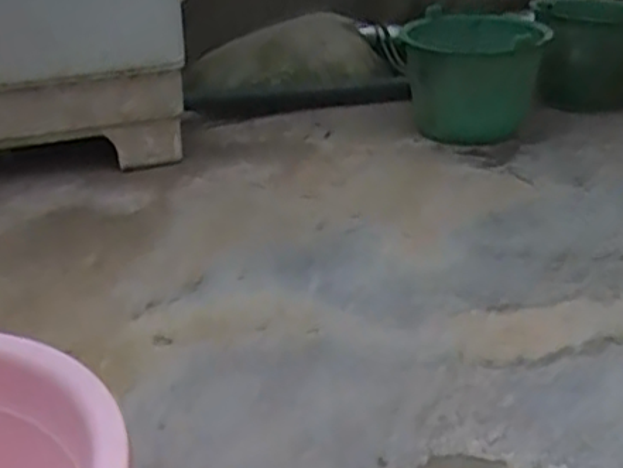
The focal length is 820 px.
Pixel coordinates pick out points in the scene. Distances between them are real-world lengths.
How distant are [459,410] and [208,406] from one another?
0.277m

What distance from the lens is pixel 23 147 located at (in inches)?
54.98

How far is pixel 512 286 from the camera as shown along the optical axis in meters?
1.127

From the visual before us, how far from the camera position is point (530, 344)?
1.002 m

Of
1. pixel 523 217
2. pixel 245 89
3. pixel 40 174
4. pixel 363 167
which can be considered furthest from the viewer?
pixel 245 89

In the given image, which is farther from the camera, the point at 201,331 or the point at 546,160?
the point at 546,160

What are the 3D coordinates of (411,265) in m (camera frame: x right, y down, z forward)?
(0.145, 0.045, 1.188)

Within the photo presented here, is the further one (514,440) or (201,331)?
(201,331)

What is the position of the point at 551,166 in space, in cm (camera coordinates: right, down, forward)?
(42.5, -12.0, 146.1)

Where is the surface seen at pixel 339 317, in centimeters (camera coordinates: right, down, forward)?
(3.7, 10.8, 106.4)

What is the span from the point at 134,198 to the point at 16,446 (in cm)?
71.9

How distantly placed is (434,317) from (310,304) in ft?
0.537

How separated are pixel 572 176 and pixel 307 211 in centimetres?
46.1

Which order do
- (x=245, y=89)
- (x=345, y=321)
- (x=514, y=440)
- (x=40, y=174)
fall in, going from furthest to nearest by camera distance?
1. (x=245, y=89)
2. (x=40, y=174)
3. (x=345, y=321)
4. (x=514, y=440)

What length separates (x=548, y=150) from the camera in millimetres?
1534

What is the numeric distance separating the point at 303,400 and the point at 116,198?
0.627 meters

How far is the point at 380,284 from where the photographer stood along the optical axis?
3.705 feet

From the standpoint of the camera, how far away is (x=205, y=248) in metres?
1.235

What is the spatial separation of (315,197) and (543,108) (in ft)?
1.958

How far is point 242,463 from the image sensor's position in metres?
0.837

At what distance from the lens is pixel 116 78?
1408mm

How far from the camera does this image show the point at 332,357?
3.242 ft

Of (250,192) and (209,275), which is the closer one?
(209,275)
